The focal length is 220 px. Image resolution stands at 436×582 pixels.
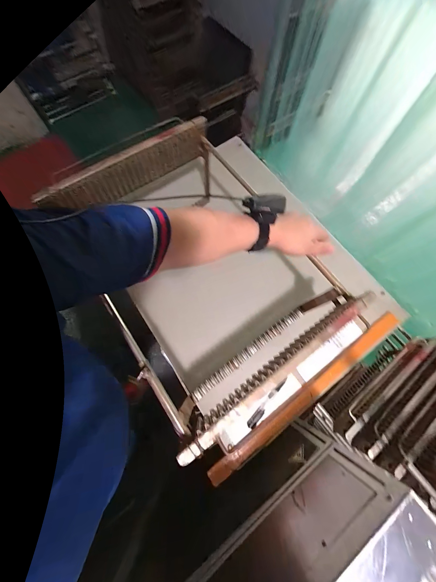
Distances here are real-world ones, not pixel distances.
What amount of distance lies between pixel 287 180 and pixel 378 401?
5.326ft

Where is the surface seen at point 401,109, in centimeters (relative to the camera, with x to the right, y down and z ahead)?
(80.9, -79.9, 97.6)

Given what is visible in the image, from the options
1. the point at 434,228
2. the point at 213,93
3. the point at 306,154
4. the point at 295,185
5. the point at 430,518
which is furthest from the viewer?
the point at 295,185

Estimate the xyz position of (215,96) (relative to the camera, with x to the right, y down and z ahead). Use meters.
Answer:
(-0.013, -1.193, 1.362)

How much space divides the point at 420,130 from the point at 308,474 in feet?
4.174

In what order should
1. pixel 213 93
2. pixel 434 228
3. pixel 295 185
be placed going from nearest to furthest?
pixel 434 228
pixel 213 93
pixel 295 185

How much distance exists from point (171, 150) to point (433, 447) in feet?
2.918

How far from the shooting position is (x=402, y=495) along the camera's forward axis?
279 millimetres

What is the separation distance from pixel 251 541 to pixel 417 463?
0.386 meters

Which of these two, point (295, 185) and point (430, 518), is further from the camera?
point (295, 185)

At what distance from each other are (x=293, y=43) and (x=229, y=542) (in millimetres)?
1710

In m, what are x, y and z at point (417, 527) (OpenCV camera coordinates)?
(0.237, 0.281, 0.264)

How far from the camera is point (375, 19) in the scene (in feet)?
2.719

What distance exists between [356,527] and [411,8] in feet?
4.741

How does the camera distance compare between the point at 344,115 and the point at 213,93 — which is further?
the point at 213,93

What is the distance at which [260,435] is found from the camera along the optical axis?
19.83 inches

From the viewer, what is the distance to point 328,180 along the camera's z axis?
4.888ft

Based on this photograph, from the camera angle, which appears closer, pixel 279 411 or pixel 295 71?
pixel 279 411

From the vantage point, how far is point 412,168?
0.982 metres

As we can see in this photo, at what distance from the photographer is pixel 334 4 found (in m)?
0.857

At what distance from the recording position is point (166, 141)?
516 millimetres

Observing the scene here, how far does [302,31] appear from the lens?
94.4 cm

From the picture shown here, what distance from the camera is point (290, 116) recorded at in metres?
1.457
